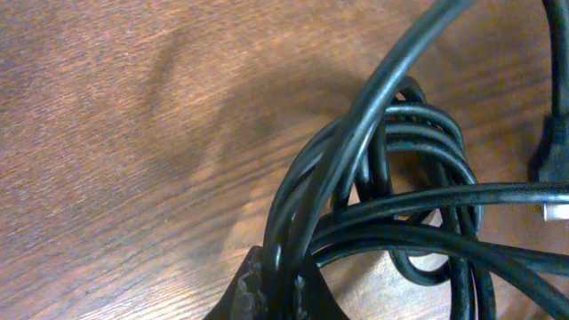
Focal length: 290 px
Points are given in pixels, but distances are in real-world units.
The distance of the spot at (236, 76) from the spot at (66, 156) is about 0.09 m.
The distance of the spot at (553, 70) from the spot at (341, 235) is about 0.14 m.
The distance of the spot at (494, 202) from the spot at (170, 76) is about 0.14 m.
